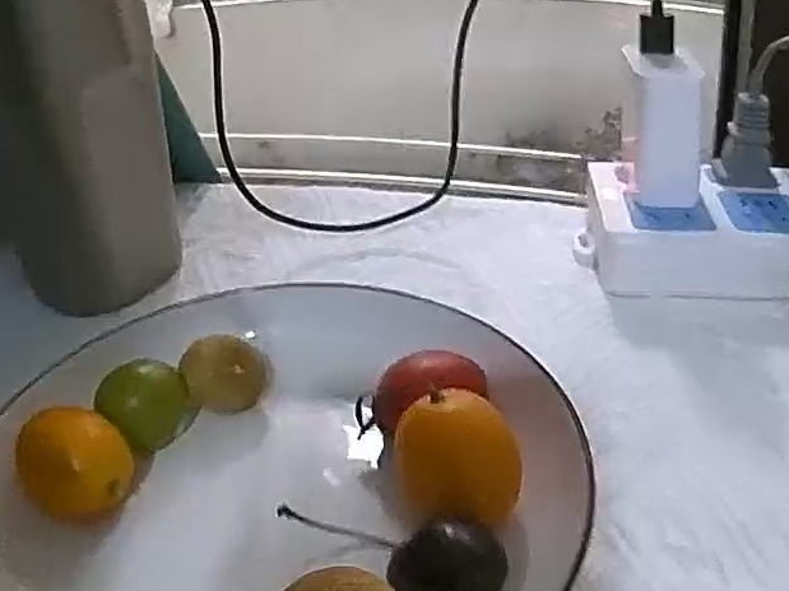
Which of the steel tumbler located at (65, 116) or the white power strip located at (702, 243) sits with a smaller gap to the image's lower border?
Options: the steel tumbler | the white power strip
the white power strip
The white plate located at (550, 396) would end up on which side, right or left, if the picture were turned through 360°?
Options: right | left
right
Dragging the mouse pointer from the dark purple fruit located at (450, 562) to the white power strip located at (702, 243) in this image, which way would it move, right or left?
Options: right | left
right
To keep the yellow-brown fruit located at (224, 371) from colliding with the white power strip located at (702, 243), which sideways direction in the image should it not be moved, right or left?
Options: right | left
right
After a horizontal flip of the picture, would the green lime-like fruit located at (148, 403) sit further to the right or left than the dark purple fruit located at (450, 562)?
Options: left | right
right
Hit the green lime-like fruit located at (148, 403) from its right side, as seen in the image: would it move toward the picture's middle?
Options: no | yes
no
